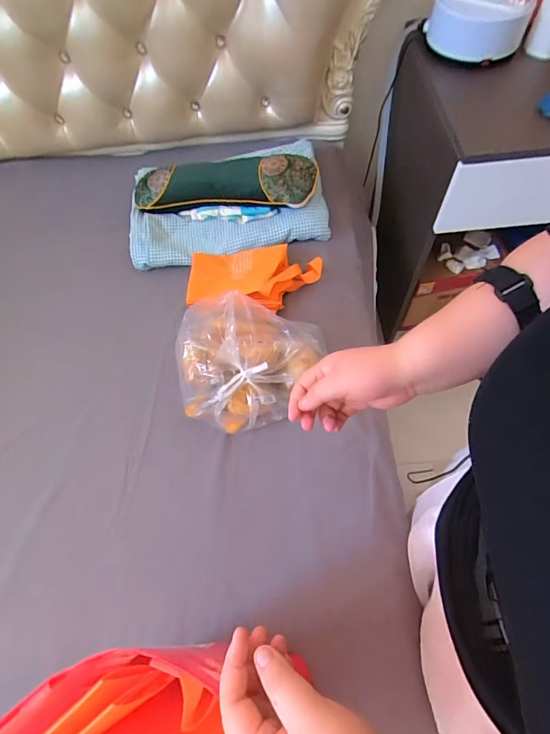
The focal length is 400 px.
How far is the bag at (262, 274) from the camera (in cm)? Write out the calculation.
Edge pixels: (191, 265), (321, 276)
True size: about 28.7 cm
Apparent size = sqrt((321 - 191)^2 + (276 - 265)^2) = 130 px
Distance from the camera = focal length * true size / apparent size = 400 * 28.7 / 130 = 88.3 cm
